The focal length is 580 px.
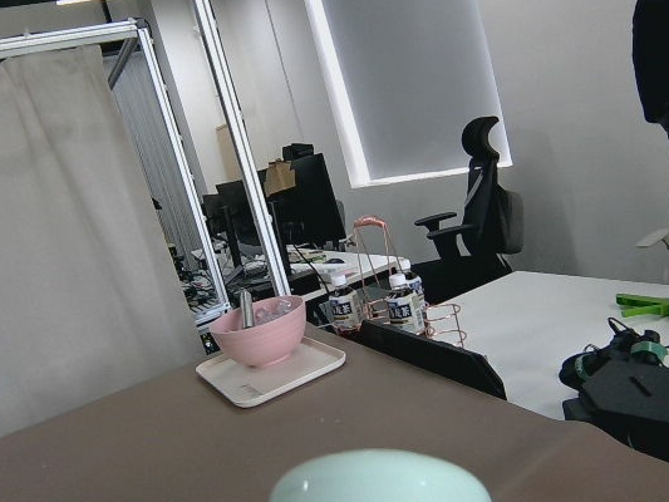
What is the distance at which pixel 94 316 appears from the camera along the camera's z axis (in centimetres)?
175.0

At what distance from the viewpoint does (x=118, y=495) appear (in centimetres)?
78.2

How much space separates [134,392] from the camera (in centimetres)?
118.9

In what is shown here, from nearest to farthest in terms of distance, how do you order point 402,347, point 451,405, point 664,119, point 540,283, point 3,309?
point 451,405 < point 402,347 < point 664,119 < point 540,283 < point 3,309

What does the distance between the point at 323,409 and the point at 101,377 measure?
111.6 cm

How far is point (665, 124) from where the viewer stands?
1.256 meters

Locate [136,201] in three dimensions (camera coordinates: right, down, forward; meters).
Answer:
(-0.624, -0.156, 1.816)

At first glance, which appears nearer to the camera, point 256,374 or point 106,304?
point 256,374

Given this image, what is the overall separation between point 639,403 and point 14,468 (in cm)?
94.6

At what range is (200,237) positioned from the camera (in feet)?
6.288

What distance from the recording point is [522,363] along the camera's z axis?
109.7 cm

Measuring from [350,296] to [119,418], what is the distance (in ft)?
1.648

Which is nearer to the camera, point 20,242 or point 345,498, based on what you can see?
point 345,498

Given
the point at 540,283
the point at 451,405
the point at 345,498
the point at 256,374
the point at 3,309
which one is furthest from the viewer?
the point at 3,309

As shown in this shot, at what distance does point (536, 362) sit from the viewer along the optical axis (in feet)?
3.569

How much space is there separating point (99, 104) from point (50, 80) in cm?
14.8

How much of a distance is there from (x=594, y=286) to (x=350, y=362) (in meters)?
0.702

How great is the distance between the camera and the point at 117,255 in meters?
1.760

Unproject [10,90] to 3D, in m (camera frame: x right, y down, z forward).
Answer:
(-0.940, -0.465, 1.669)

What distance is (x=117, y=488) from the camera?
2.634ft

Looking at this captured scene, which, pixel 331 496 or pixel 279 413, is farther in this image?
pixel 279 413

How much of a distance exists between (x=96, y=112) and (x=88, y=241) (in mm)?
398

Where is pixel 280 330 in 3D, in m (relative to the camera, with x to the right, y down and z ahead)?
(-0.102, 0.150, 1.089)
